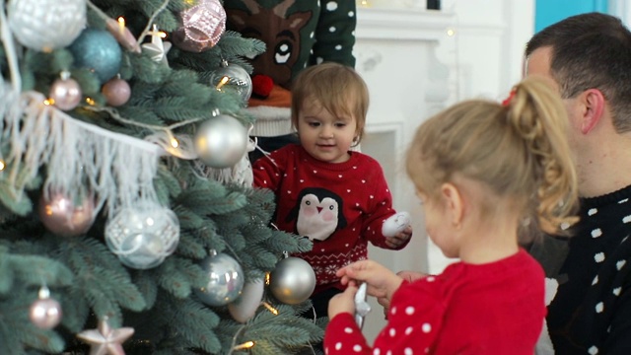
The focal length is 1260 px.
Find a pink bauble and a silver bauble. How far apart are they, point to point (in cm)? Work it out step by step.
Pink bauble: pixel (66, 215), depth ≈ 170.7 cm
Silver bauble: pixel (143, 236), depth ≈ 172.9 cm
Offset in the image plane ≈ 10.5 cm
Depth offset = 172.9 - 170.7 = 2.2 cm
Distance = √(offset in the image plane² + depth offset²) = √(10.5² + 2.2²) = 10.7 cm
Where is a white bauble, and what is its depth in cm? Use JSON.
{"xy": [247, 301], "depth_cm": 195.9}
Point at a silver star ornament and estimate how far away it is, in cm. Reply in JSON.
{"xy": [157, 46], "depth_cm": 183.9}
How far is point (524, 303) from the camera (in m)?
1.640
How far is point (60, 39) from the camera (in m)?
1.649
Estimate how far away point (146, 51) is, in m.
1.815
